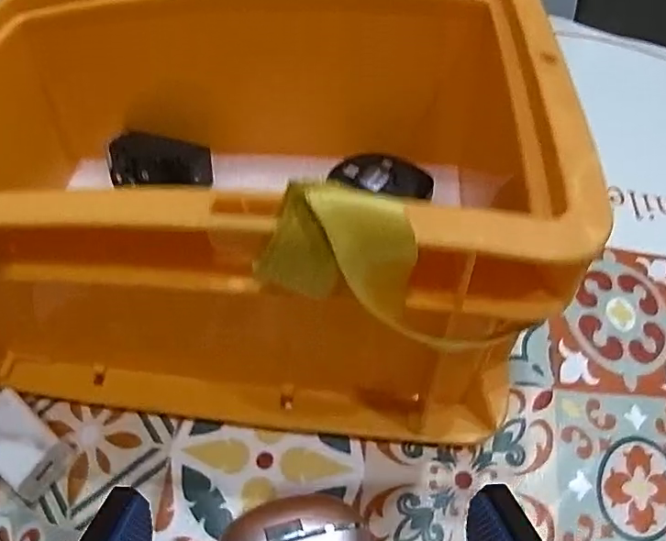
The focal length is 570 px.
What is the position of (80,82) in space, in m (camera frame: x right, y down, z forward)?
(-0.152, -0.120, 0.310)

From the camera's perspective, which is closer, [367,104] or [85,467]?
[85,467]

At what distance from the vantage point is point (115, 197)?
0.149m

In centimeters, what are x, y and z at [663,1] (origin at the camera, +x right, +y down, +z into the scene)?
(33.9, -29.0, 46.5)

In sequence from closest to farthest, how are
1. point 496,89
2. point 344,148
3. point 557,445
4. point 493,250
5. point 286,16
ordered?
point 493,250, point 496,89, point 557,445, point 286,16, point 344,148

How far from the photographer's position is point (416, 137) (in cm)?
32.7

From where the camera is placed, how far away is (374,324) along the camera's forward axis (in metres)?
0.185

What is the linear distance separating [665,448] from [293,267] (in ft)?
0.740

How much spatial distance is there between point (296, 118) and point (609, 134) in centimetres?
24.1

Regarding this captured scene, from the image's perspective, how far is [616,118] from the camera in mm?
402

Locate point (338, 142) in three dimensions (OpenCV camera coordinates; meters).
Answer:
(0.004, -0.078, 0.338)

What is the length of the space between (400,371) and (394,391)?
0.024 metres

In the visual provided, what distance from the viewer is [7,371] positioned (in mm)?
257

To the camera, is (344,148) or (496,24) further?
(344,148)

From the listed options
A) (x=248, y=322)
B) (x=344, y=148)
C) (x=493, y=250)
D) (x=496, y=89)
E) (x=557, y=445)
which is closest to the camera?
(x=493, y=250)

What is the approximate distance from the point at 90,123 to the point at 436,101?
0.705ft

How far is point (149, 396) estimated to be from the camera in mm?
252

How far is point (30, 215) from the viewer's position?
0.483 feet

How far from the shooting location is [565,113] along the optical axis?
16.9 cm

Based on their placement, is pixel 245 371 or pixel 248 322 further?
pixel 245 371

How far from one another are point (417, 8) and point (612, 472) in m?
0.245

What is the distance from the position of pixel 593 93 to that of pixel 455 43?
218 mm

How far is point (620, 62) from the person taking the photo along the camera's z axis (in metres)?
0.457
